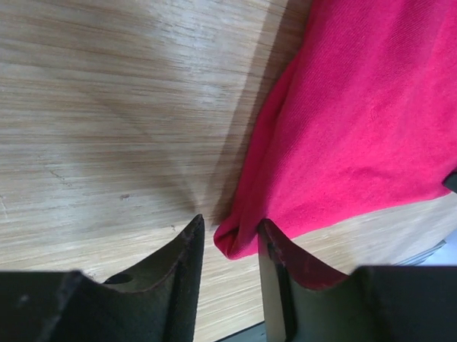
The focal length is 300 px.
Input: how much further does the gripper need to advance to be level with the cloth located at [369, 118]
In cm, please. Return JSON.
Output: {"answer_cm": 3.6}
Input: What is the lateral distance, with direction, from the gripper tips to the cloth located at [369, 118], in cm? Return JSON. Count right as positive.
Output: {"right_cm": 6.8}
